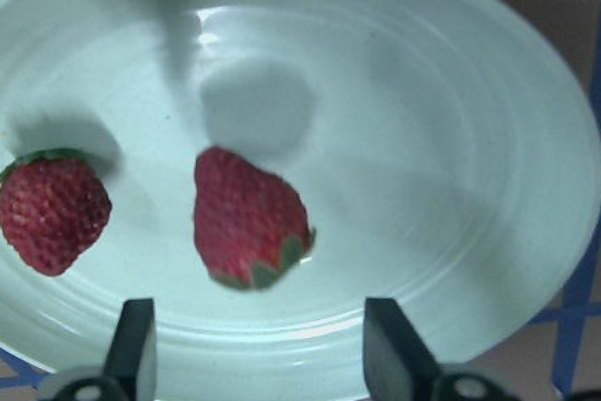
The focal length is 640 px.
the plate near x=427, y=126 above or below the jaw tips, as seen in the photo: Above
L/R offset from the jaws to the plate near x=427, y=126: Right: 4.5 cm
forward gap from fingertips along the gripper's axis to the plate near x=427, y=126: 2.5 cm
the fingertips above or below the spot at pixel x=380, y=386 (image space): Above
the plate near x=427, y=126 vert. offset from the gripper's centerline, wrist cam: Up: 4.8 cm
